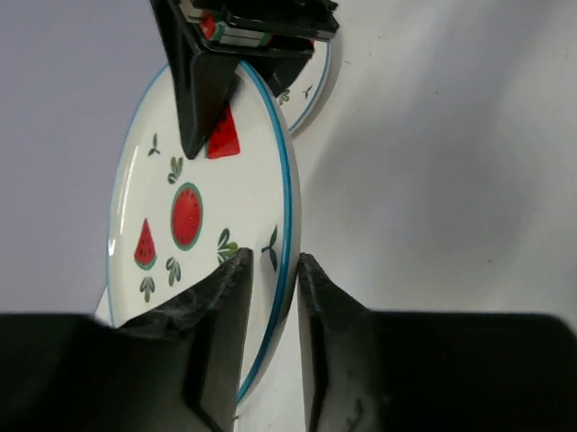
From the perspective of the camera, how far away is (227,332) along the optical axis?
0.330 feet

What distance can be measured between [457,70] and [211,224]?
0.275m

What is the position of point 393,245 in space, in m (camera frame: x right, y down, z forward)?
(0.099, 0.028, 0.339)

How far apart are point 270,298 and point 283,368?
0.280m

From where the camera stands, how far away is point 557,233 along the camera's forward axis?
259 millimetres

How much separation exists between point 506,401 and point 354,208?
349 millimetres

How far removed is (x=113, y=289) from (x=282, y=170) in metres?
0.194

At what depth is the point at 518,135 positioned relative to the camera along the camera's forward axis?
287 millimetres

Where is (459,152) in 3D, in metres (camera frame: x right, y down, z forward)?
(0.150, -0.056, 0.315)

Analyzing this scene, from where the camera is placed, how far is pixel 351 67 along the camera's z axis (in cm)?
41.1

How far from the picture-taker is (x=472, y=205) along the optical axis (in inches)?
11.80

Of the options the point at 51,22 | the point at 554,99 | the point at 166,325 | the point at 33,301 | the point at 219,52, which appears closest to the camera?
the point at 166,325

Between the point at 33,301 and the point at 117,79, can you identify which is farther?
the point at 33,301

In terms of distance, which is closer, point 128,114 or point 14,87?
point 14,87

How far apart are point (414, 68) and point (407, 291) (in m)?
0.220

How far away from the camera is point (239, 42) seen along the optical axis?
157mm

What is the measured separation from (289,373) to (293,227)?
0.300 metres

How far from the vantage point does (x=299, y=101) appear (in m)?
0.445

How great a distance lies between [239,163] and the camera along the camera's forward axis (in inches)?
7.10

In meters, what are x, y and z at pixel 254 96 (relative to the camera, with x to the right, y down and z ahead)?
(-0.016, -0.056, 0.169)

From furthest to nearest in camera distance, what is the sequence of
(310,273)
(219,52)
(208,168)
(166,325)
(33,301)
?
(33,301) → (208,168) → (219,52) → (310,273) → (166,325)

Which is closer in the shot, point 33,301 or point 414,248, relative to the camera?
point 414,248

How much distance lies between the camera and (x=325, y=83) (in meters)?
0.429
